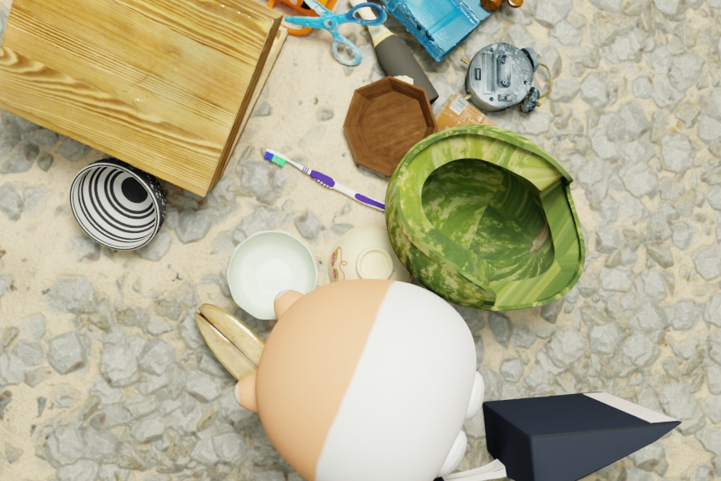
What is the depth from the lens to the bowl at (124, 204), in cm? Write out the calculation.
Opposite edges: (69, 203), (166, 203)
Real span across the view: about 12.6 cm
Span in the image = 166 - 69 = 97 px
Focal length: about 770 px
Distance from the camera = focal length * real span / span in the image = 770 * 12.6 / 97 = 100.0 cm
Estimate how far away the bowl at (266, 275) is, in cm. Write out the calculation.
Opposite edges: (226, 275), (317, 275)
Real span across the view: about 12.1 cm
Span in the image = 317 - 226 = 91 px
Distance from the camera = focal length * real span / span in the image = 770 * 12.1 / 91 = 102.4 cm
